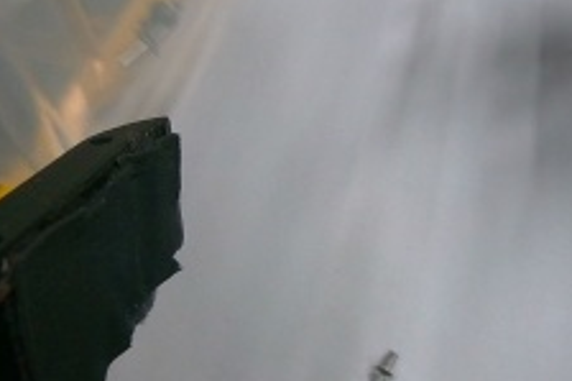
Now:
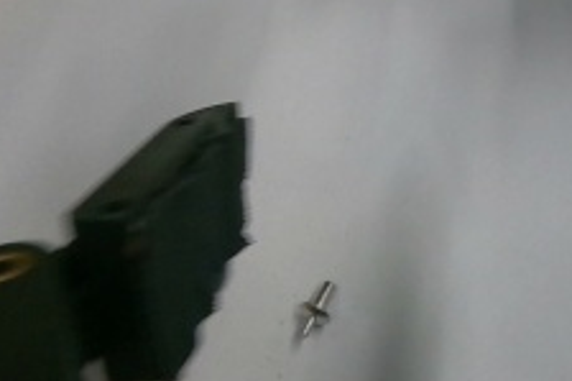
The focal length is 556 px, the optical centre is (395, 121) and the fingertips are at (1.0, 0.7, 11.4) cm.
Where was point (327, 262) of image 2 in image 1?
[391, 337]
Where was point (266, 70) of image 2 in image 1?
[351, 194]
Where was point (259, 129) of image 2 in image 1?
[346, 238]
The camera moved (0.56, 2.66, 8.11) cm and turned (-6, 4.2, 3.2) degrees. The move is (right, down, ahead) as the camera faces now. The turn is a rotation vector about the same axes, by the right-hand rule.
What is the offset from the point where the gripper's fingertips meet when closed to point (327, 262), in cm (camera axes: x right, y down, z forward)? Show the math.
Match in image 1: (391, 337)
Lens distortion: small
Without the rotation = (391, 337) rotated by (6, -4.2, -3.2) degrees = (361, 274)
Disparity in x = 361 − 327 = 34 px
Pixels from centre = 361 − 395 = -34 px
Depth = (focal length × move right − pixels from centre × move ahead) / disparity = (556 × 0.56 − (-34) × 8.11) / 34 = (311.36 − (-275.74)) / 34 = 587.1 / 34 = 17.3 cm
Right of the camera = (x − centre x) × depth / focal length = (327 − 395) × 17.3 / 556 = -2.1 cm
Down from the camera = (y − centre y) × depth / focal length = (262 − 121) × 17.3 / 556 = 4.4 cm
Offset = (right, down, depth) − fingertips = (-2.1, 4.4, 17.3) − (1.0, 0.7, 11.4) = (-3.1, 3.7, 5.9) cm
If I closed now, would that point be between the fingertips? no
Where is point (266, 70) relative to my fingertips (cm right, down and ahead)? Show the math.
Match in image 1: (351, 194)
Lens distortion: small
Without the rotation = (351, 194) rotated by (6, -4.2, -3.2) degrees = (313, 139)
Disparity in y = 139 − 70 = 69 px
Pixels from centre = 139 − 121 = 18 px
Depth = (focal length × move down − pixels from centre × move ahead) / disparity = (556 × 2.66 − 18 × 8.11) / 69 = (1478.96 − 145.98) / 69 = 1332.98 / 69 = 19.3 cm
Right of the camera = (x − centre x) × depth / focal length = (266 − 395) × 19.3 / 556 = -4.5 cm
Down from the camera = (y − centre y) × depth / focal length = (70 − 121) × 19.3 / 556 = -1.8 cm
Offset = (right, down, depth) − fingertips = (-4.5, -1.8, 19.3) − (1.0, 0.7, 11.4) = (-5.5, -2.5, 7.9) cm
If I closed now, would that point be between the fingertips? no
